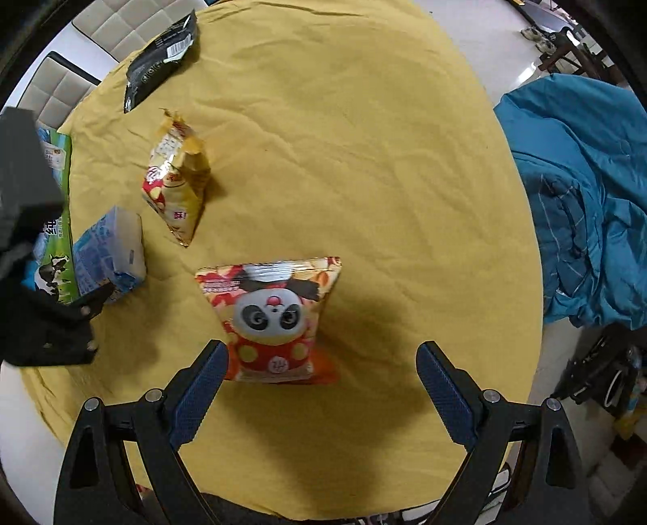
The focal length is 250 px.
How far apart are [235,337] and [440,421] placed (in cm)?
17.4

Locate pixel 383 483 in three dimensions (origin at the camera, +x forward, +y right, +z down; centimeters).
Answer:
(17.6, 6.1, 20.9)

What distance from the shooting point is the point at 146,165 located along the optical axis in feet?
0.546

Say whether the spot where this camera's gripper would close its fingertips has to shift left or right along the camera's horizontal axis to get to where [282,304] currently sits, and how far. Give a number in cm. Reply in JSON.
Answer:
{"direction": "left", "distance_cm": 2.1}

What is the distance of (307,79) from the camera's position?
0.141m

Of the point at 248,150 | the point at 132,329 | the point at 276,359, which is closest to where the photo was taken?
the point at 276,359

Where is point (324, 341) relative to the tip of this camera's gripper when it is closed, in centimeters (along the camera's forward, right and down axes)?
(2.9, 0.1, 0.8)

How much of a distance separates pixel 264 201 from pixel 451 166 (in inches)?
4.97

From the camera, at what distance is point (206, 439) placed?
0.624 feet

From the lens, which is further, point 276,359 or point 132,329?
point 132,329

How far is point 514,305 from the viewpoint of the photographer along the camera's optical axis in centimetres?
14.4

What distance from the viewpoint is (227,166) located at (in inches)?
6.11

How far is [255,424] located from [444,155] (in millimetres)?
252

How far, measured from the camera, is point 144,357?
7.30 inches

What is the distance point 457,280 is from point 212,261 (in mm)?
167

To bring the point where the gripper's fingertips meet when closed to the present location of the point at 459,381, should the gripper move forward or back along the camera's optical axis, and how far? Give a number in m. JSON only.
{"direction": "back", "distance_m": 0.053}

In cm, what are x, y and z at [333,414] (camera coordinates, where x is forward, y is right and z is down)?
(17.0, 0.9, 10.9)

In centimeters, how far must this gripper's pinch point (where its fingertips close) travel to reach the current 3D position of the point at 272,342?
2.8

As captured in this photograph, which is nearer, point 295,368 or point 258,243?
point 295,368

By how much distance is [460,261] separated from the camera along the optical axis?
0.470 ft

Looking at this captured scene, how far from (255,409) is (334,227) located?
0.509 feet

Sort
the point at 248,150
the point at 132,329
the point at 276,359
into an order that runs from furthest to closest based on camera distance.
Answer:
the point at 132,329 > the point at 248,150 > the point at 276,359

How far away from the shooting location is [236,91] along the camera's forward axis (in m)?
0.148

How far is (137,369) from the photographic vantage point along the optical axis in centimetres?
18.9

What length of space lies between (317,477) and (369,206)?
0.797ft

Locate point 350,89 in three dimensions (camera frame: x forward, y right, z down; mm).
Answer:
(138, 20, -129)
